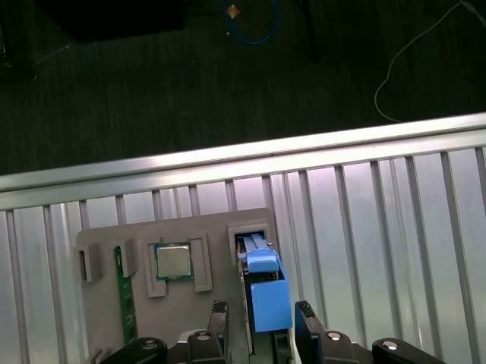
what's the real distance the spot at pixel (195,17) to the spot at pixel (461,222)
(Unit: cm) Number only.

114.5

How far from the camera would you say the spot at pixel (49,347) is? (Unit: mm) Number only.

311

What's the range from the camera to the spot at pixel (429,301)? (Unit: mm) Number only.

319

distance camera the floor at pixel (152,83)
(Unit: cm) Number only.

112.1

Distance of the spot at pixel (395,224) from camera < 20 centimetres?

Nope.

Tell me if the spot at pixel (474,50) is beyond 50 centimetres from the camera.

Yep.

